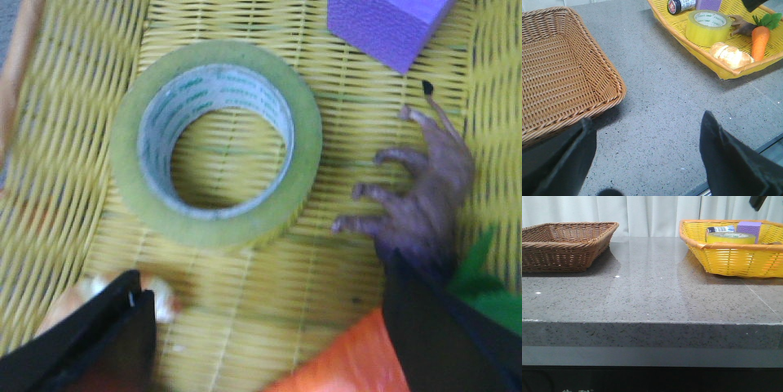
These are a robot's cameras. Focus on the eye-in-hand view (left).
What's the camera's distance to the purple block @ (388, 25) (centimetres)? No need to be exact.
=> 22
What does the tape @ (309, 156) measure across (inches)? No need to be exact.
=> 4
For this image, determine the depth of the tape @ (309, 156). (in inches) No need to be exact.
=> 8
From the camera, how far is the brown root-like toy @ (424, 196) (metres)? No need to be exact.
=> 0.21
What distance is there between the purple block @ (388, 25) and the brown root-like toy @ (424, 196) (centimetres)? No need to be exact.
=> 10
